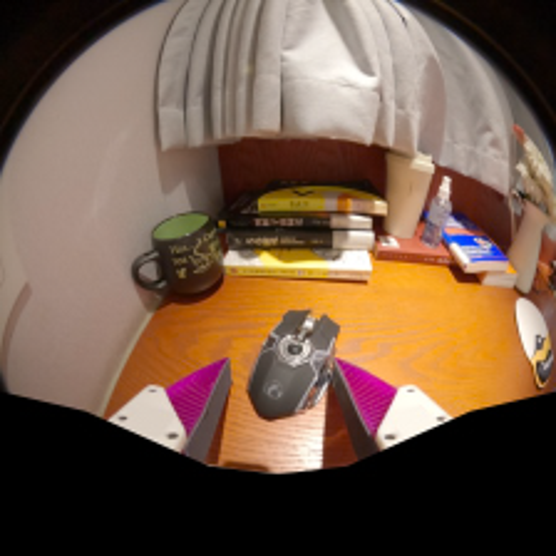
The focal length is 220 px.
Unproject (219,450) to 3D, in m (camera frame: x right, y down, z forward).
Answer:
(-0.051, 0.151, 0.137)

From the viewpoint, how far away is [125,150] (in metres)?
0.17

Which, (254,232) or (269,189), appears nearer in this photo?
(254,232)

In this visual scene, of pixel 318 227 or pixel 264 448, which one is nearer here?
pixel 264 448

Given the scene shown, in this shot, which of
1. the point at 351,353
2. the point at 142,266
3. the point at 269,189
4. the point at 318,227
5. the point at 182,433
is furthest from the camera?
the point at 269,189

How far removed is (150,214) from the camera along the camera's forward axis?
9.83 inches

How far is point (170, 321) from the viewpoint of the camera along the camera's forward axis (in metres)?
0.26

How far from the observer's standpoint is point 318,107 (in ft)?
0.55

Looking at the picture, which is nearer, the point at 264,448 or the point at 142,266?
the point at 264,448

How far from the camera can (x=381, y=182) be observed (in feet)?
1.33

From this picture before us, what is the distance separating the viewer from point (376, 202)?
29.7cm

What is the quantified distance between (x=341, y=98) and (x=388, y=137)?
0.09 meters

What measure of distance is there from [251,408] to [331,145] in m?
0.46

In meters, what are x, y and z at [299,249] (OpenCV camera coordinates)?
(0.031, -0.042, 0.326)

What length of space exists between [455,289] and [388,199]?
0.20 metres

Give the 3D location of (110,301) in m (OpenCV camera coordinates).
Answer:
(-0.192, 0.028, 0.191)

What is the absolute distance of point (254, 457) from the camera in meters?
0.13

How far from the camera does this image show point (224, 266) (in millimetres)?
318

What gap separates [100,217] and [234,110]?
19.9 centimetres

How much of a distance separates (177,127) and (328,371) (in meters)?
0.36

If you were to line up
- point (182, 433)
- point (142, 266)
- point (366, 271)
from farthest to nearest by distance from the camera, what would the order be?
point (366, 271) > point (142, 266) > point (182, 433)

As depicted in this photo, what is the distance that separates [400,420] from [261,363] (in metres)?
0.13

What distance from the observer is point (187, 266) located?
0.24 m
